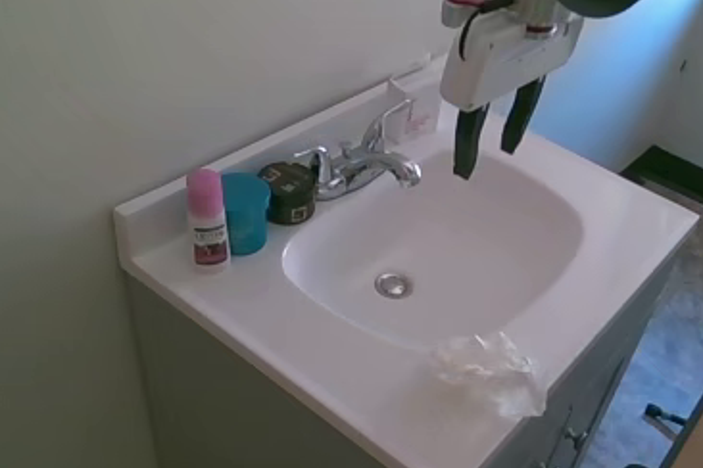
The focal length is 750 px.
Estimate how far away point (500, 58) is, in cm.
69.4
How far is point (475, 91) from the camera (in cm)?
68.2
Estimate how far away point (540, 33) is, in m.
0.703
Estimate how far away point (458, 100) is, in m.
0.687
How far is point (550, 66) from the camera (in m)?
0.783
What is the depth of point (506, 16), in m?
0.684
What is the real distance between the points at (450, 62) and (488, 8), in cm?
5.6
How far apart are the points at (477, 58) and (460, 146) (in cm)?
12.3
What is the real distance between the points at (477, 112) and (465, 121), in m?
0.022
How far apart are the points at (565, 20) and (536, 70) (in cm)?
7.5
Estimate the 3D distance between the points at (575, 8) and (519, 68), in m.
0.152
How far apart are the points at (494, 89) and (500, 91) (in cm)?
1.3
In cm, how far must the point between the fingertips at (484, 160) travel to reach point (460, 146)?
6.3
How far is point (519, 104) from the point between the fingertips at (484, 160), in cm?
7.0
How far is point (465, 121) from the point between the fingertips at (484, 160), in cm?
8.8
